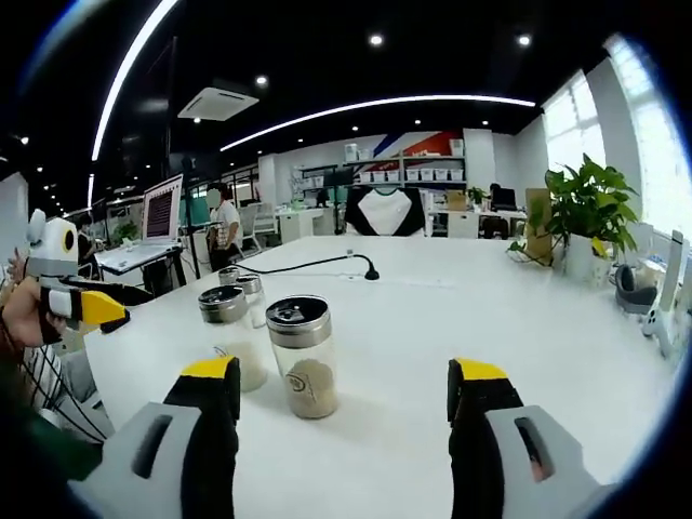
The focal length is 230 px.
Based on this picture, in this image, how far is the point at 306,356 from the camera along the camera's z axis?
16.7cm

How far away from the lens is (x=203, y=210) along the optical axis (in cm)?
165.0

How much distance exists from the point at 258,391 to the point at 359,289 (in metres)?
0.334

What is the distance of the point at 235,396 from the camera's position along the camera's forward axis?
83 millimetres

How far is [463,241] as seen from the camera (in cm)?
92.3

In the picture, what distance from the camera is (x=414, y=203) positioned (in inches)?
50.34

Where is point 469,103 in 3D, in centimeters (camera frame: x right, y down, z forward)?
(251.8, -312.2, 325.6)

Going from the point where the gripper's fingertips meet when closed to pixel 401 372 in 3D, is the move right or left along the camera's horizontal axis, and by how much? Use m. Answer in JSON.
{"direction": "right", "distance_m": 0.060}

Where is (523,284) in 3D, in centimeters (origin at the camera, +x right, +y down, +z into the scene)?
(44.3, 6.4, 43.1)

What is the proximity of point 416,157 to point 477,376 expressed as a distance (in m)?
5.149

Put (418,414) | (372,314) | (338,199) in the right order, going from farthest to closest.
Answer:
(338,199), (372,314), (418,414)

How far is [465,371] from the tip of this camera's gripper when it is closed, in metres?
0.067

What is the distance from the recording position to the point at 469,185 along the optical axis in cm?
410.2

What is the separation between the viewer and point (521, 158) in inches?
133.17

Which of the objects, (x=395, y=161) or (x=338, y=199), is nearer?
(x=338, y=199)

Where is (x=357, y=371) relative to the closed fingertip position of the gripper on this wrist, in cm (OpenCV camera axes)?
(0.5, 8.5, 13.2)

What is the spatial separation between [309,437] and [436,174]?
16.266ft

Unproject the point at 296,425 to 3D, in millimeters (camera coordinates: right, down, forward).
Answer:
(-47, 167, 180)

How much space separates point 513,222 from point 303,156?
16.708 ft

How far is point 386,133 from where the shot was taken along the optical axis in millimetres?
4796

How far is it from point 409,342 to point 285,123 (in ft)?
14.419

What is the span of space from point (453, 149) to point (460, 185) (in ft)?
2.597

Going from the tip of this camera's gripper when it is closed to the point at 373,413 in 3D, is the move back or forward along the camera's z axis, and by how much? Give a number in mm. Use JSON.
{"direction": "forward", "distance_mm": 66}

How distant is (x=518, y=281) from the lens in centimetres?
45.3

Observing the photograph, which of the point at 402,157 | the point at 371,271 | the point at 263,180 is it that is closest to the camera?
the point at 371,271

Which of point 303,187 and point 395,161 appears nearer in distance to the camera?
point 395,161
